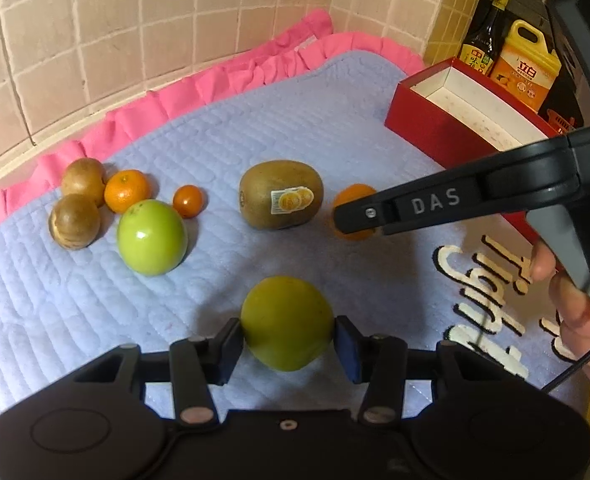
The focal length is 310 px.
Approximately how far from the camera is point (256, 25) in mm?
386

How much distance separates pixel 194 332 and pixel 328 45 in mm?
482

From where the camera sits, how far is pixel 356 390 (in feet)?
0.576

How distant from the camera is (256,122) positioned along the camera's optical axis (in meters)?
0.332

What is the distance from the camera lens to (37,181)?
0.718 feet

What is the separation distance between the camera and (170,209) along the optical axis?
19.6cm

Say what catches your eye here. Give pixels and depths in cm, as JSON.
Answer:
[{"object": "red box", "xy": [453, 122], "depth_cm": 30.2}, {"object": "yellow-green fruit", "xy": [287, 321], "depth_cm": 13.2}, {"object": "blue quilted mat", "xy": [244, 122], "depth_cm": 32.7}]

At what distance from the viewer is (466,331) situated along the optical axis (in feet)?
0.695

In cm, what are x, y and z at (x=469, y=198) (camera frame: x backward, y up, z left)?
(-9.4, 1.5, -6.0)

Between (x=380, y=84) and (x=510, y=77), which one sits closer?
(x=380, y=84)

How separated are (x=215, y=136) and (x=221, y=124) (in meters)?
0.022

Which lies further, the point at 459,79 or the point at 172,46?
the point at 459,79

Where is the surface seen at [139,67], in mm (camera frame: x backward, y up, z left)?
(-296, 206, 181)

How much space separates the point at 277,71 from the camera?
1.315 feet

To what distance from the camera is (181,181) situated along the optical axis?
0.259m

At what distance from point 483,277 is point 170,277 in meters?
0.265

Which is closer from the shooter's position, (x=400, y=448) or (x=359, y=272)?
(x=400, y=448)
